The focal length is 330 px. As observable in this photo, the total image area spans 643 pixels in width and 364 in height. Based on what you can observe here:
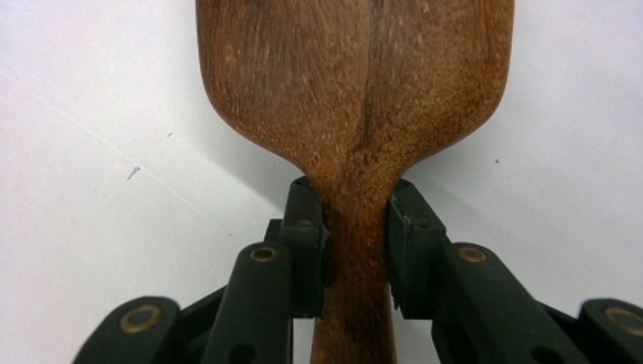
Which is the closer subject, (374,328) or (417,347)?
(374,328)

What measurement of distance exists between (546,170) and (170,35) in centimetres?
14.1

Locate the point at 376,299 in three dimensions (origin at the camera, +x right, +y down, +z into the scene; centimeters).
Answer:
(1.2, 2.7, 7.5)

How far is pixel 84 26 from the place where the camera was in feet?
0.388

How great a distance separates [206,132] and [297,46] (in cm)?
6.4

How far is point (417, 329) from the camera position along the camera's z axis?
106 millimetres

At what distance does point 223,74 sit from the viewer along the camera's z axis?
2.71 inches

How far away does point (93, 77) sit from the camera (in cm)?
11.8

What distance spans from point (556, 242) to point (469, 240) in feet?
0.100

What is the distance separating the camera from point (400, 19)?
0.203 ft

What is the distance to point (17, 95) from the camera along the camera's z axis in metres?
0.118

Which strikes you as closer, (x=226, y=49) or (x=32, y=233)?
(x=226, y=49)

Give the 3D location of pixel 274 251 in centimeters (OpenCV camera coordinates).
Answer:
(-0.9, 1.4, 6.7)

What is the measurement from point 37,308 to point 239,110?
113mm

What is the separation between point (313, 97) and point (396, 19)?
0.069 ft

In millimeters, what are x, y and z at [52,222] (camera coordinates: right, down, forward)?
(-96, 14, 118)

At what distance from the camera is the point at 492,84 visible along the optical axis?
0.065 metres

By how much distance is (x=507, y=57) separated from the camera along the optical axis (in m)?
0.066

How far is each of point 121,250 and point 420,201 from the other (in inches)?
4.11

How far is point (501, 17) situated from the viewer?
0.063 meters
